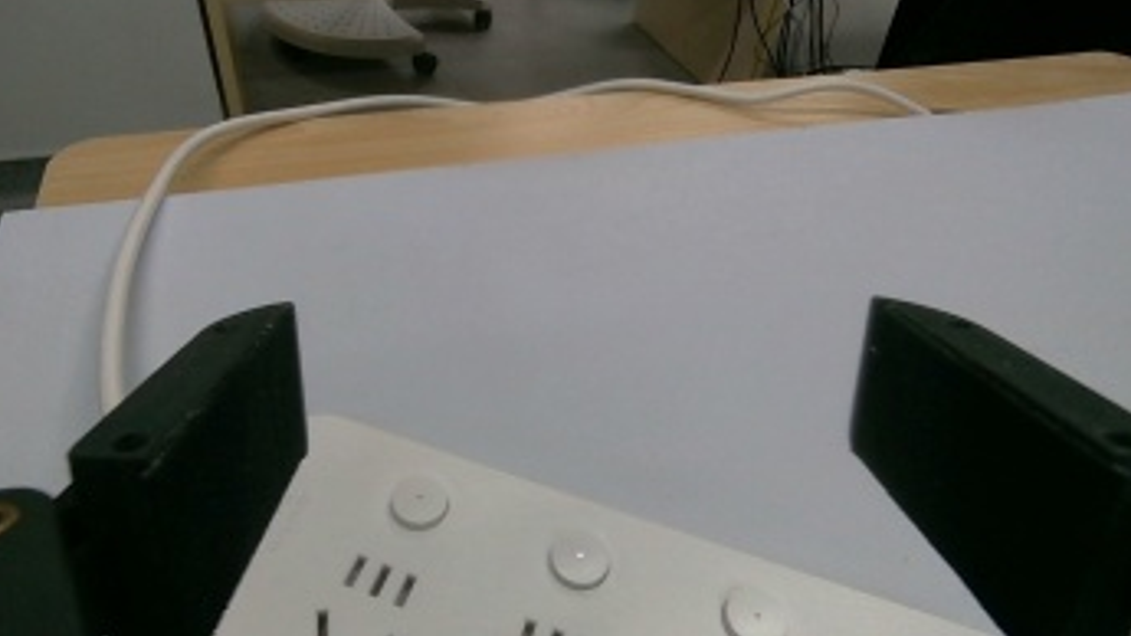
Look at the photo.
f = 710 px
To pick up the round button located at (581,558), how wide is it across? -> approximately 13 millimeters
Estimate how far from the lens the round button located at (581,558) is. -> approximately 169 millimeters
